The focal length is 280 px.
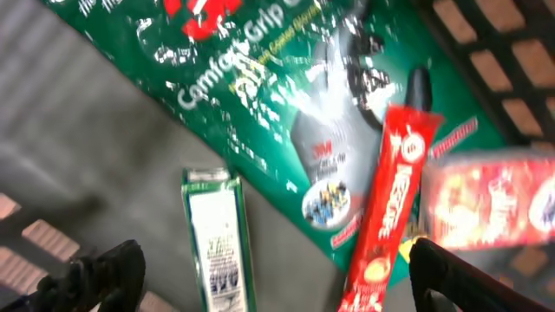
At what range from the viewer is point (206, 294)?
0.167 m

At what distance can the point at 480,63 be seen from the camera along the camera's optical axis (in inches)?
6.57

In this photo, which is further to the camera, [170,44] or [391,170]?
[391,170]

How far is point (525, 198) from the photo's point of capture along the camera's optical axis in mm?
167

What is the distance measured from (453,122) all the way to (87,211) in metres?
0.234

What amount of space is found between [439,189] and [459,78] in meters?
0.070

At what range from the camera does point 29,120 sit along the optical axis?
0.506 feet

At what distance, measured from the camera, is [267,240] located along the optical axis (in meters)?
0.185

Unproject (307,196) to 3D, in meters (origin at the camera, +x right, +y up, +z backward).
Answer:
(0.019, -0.025, -0.181)

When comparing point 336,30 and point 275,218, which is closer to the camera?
point 336,30

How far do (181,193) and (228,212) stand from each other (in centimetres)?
3.3

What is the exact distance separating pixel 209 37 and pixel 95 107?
75 mm

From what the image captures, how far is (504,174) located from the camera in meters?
0.163

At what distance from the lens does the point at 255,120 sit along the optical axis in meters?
0.166

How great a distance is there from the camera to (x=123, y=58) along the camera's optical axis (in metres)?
0.150

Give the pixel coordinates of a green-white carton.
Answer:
[217, 243]

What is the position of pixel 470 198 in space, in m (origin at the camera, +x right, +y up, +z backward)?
(0.115, -0.025, -0.167)
